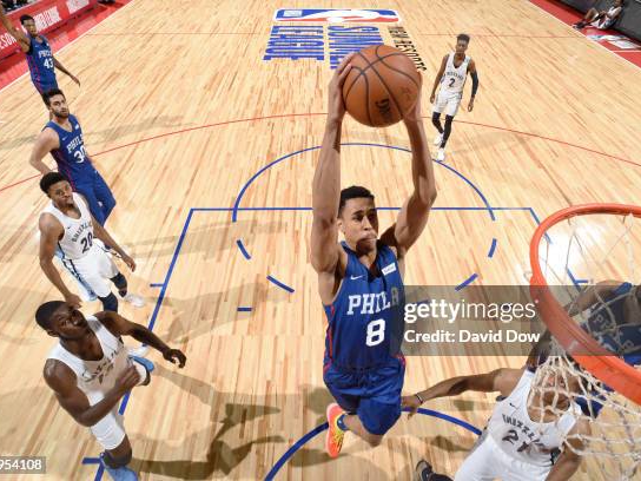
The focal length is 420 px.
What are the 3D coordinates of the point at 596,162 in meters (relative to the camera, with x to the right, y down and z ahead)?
(4.60, -1.31, 6.88)

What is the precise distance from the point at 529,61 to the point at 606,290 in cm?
993

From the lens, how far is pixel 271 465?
3176 millimetres

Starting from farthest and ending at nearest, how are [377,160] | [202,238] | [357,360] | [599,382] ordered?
[377,160]
[202,238]
[357,360]
[599,382]

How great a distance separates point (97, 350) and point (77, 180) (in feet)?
8.42

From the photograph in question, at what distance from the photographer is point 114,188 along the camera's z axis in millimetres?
6235

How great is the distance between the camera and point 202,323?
432 cm

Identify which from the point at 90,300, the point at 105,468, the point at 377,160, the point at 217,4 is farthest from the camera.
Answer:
the point at 217,4

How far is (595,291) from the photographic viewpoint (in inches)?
118

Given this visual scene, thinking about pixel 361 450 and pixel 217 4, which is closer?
pixel 361 450

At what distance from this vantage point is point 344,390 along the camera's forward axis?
110 inches

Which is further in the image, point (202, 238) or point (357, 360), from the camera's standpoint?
point (202, 238)

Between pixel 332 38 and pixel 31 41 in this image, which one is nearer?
pixel 31 41

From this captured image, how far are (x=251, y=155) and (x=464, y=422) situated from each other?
5.27m

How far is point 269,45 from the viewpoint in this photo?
38.9 ft

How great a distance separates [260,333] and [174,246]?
5.91 feet

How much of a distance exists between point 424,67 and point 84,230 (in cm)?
904

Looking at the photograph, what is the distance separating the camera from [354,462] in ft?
10.4

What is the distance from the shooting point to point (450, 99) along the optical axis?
21.6 feet

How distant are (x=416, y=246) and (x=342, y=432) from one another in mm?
2711

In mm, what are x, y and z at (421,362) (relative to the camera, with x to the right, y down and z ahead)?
(960, 1162, 3952)

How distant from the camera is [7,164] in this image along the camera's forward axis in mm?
6962

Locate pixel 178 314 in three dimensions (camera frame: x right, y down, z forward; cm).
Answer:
(-150, 78, 441)
